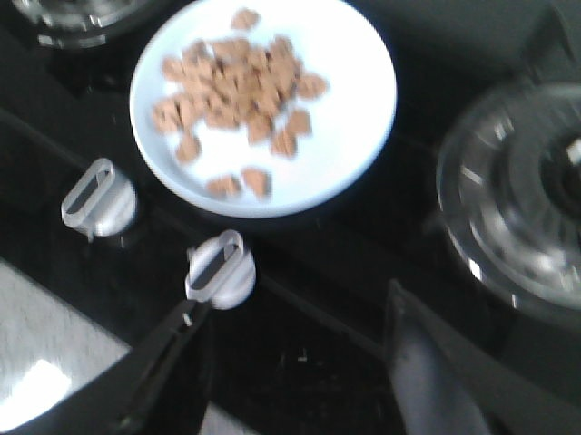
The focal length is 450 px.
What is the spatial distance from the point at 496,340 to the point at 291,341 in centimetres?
12.3

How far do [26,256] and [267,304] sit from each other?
0.568 ft

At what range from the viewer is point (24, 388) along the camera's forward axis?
0.945 ft

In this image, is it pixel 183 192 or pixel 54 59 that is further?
pixel 54 59

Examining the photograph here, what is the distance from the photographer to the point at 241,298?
0.912 ft

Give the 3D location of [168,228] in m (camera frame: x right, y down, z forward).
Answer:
(-0.083, 0.015, 0.311)

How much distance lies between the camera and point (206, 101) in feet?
1.076

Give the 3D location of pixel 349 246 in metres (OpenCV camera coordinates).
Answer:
(0.041, 0.026, 0.295)

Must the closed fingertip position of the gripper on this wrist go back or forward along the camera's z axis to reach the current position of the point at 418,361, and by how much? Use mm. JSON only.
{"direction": "back", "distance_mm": 27}

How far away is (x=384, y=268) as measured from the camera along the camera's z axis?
289mm

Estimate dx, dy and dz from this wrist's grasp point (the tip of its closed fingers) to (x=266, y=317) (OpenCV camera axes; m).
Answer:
(-0.016, 0.038, 0.168)

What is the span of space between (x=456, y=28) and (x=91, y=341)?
13.54 inches

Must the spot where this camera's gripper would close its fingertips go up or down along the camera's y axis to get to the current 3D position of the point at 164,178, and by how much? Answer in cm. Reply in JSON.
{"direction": "up", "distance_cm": 5.1}

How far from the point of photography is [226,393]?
273 mm

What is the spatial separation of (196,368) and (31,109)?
0.325 meters

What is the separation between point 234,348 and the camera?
0.280 metres

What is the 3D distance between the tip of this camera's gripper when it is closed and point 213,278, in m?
0.149

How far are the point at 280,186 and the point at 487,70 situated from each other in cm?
17.6

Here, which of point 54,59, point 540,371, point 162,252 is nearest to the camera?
point 540,371

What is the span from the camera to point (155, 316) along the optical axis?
29.3 centimetres

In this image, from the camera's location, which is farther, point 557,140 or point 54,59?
point 54,59

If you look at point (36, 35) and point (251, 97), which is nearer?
point (251, 97)

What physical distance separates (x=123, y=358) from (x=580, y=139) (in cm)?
29.1

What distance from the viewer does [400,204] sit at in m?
0.302

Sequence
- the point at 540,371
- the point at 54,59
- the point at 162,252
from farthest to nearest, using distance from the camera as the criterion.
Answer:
the point at 54,59, the point at 162,252, the point at 540,371

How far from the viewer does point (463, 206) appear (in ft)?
0.941

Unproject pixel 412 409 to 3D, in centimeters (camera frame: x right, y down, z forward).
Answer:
(2.7, 4.3, 9.6)
